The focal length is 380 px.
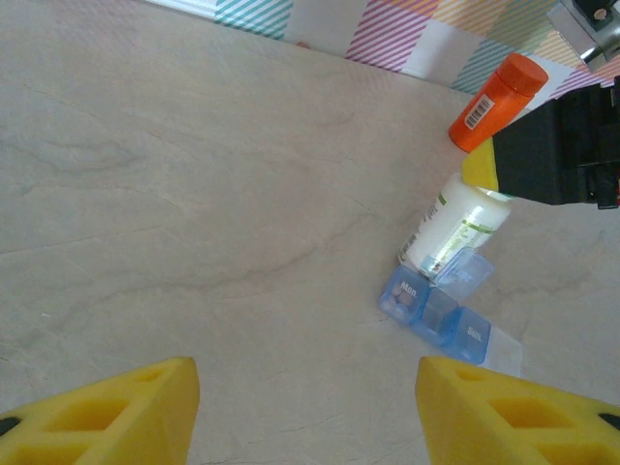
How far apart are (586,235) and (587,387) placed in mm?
216

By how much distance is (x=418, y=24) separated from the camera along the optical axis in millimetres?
489

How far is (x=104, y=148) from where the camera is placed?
295mm

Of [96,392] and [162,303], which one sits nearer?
[96,392]

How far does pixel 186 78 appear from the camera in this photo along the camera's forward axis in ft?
1.23

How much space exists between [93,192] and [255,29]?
316 millimetres

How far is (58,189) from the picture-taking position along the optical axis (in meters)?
0.26

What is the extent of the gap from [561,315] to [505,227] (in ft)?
0.34

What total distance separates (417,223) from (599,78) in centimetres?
47.9

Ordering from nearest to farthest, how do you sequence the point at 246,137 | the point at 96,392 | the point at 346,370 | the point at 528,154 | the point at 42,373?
the point at 96,392, the point at 42,373, the point at 528,154, the point at 346,370, the point at 246,137

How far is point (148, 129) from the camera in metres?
0.32

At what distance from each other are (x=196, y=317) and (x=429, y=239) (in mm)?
179

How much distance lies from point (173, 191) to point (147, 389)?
0.799 feet

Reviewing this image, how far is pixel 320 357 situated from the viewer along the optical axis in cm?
25.6

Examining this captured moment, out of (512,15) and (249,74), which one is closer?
(249,74)

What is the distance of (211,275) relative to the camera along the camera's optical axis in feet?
0.87

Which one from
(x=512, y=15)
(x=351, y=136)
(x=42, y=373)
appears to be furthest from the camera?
(x=512, y=15)

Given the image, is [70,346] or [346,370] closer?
[70,346]

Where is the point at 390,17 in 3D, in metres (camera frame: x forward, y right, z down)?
(0.479, 0.110, -0.274)

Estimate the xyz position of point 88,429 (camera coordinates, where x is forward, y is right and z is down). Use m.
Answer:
(0.068, -0.039, 0.035)

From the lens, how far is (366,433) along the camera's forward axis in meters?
0.24

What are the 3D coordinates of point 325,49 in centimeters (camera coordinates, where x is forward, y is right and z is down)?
(50.4, 2.9, -24.5)

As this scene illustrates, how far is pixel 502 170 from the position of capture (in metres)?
0.24
